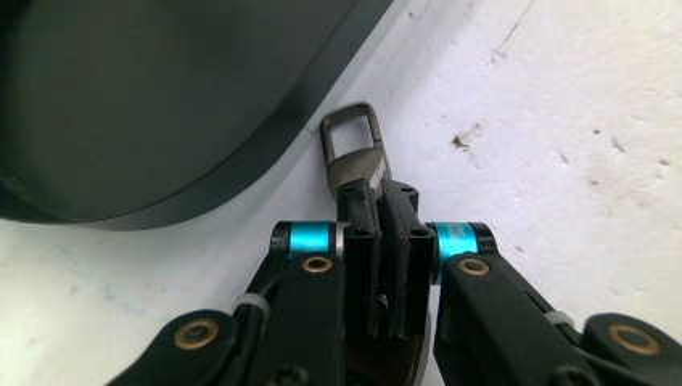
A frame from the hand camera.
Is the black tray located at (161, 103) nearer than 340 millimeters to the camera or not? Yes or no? Yes
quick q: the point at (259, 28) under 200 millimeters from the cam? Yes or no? Yes
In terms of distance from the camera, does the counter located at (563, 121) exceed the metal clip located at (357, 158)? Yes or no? Yes
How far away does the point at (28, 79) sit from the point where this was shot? Roughly 142 millimeters
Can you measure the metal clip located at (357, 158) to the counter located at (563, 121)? Roughly 86 millimeters
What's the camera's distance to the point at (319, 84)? Roughly 125 millimeters
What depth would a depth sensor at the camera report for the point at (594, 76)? Roughly 135 millimeters
